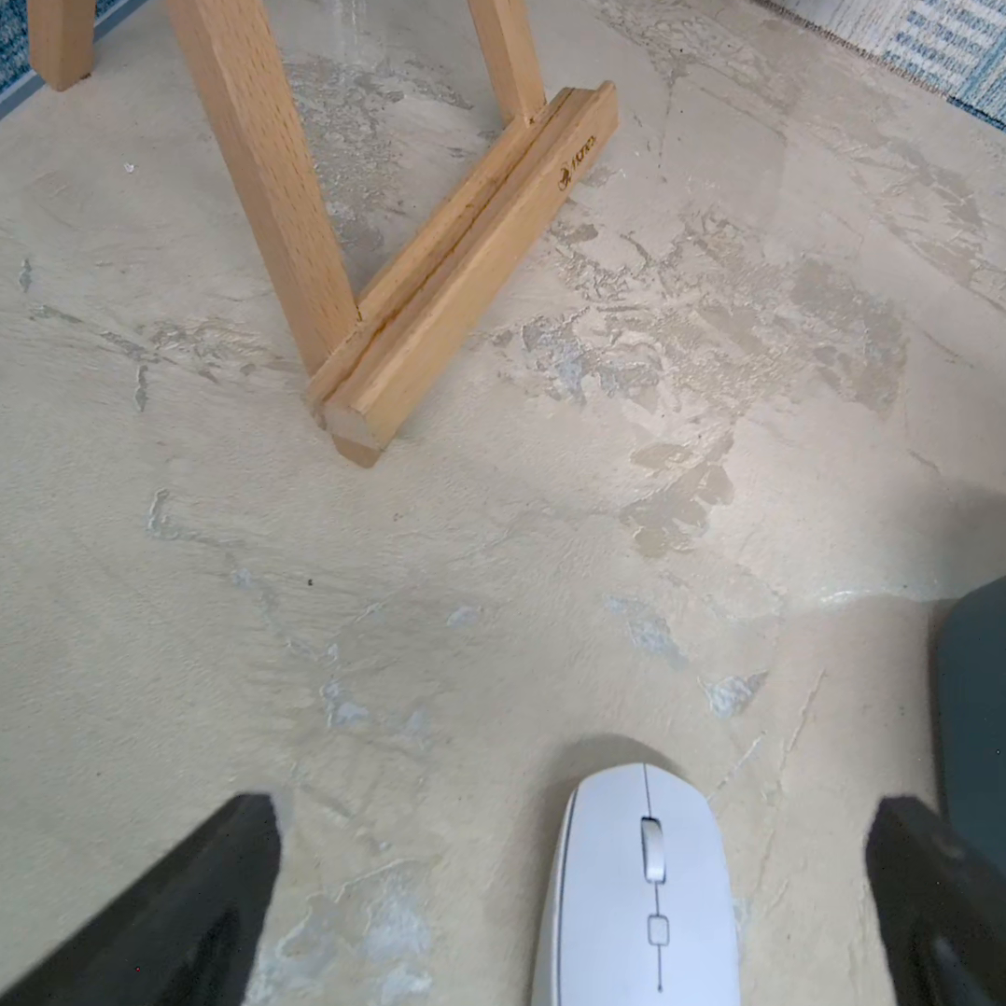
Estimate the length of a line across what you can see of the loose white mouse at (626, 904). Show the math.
True size ≈ 5.7 cm
Edges: (545, 904), (733, 904)
Apparent size = 733 - 545 = 188 px
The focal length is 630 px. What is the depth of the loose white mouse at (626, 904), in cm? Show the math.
Distance = focal length * true size / apparent size = 630 * 5.7 / 188 = 19.1 cm
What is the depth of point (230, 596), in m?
0.21
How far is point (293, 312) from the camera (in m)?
0.19
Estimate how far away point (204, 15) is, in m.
0.14
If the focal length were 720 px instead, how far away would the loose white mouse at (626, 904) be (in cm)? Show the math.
Distance = focal length * true size / apparent size = 720 * 5.7 / 188 = 21.8 cm
